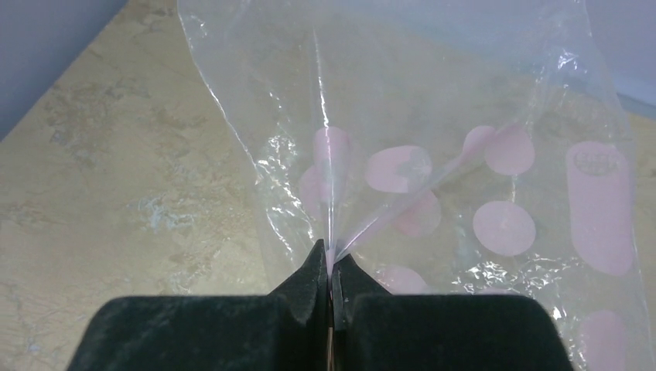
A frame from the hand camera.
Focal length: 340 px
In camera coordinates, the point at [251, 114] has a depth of 39.8 cm.
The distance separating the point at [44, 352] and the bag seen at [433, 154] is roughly 43.8 cm.
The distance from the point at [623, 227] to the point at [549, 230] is 7.6 cm.
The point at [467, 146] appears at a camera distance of 38.0 cm.
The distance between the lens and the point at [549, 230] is 35.1 cm.
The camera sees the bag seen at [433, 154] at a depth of 37.8 cm.
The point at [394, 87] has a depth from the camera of 41.0 cm.
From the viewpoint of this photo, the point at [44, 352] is 31.6 cm away.
